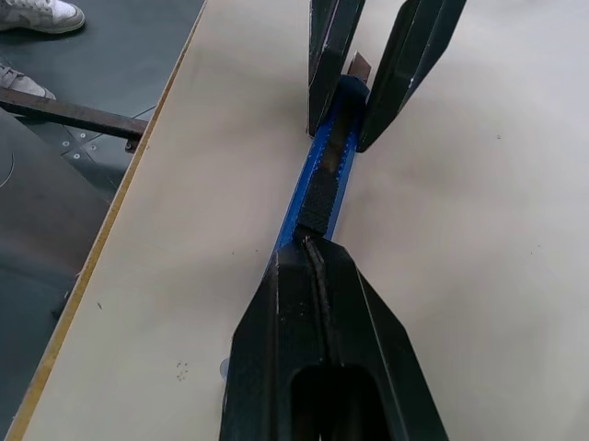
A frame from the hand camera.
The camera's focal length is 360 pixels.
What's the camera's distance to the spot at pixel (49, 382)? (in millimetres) 85mm
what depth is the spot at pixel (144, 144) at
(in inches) 5in
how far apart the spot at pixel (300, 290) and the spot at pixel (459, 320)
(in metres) 0.07m
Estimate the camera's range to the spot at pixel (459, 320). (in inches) 4in
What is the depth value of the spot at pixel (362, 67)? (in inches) 5in
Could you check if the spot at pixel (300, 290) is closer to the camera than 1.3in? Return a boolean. False
